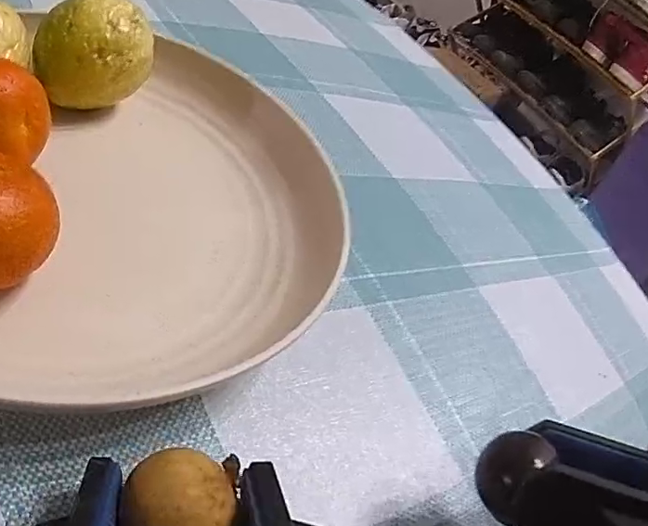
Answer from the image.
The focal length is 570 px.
How far from the camera would you say pixel [412, 82] is?
(A) 28.1 cm
(B) 43.3 cm
(B)
which one closer to camera, pixel [170, 187] or pixel [427, 145]?
(A) pixel [427, 145]
(B) pixel [170, 187]
(B)
Of pixel [330, 237] and pixel [494, 9], which lies nearer to the camera?
(A) pixel [494, 9]
(B) pixel [330, 237]
(B)
